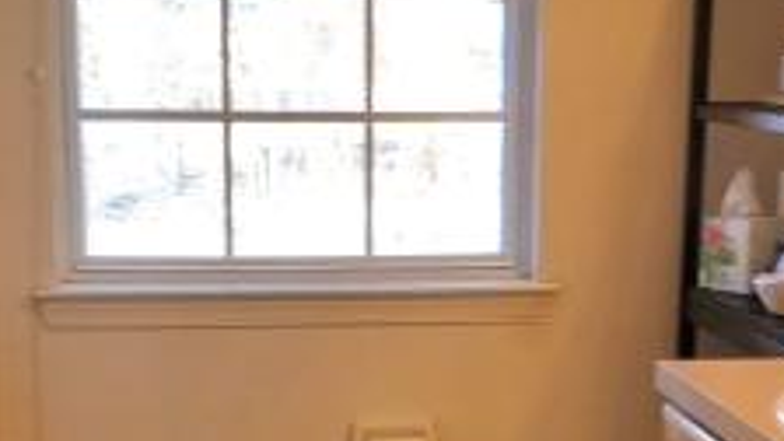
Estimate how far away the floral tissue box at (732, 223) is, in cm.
277.0
